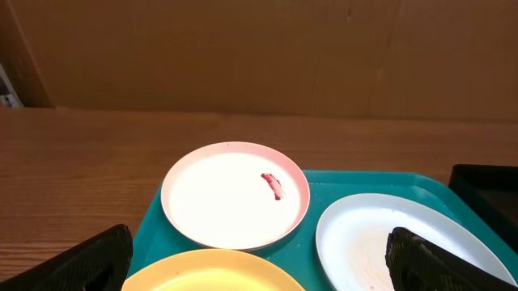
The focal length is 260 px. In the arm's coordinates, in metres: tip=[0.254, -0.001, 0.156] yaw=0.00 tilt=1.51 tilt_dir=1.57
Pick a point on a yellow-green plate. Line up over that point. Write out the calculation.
Yellow-green plate: pixel (215, 271)
Where the gripper would land: below the picture
Gap right in the picture ≈ -0.033 m
Gap up in the picture ≈ 0.095 m
Picture right, in the arm's axes = (cos(yaw), sin(yaw)) = (cos(0.00), sin(0.00)) = (1.000, 0.000)
Picture up, in the arm's axes = (-sin(yaw), cos(yaw)) = (0.000, 1.000)
Move = gap right × picture right + gap up × picture up = -0.033 × (1.000, 0.000) + 0.095 × (0.000, 1.000) = (-0.033, 0.095) m
Target = tip + move = (0.254, -0.001) + (-0.033, 0.095) = (0.221, 0.094) m
Length of the move = √((-0.033)² + 0.095²) = 0.101 m
Lined up before the move (within 0.02 m)? 0.101 ≥ 0.02, so no
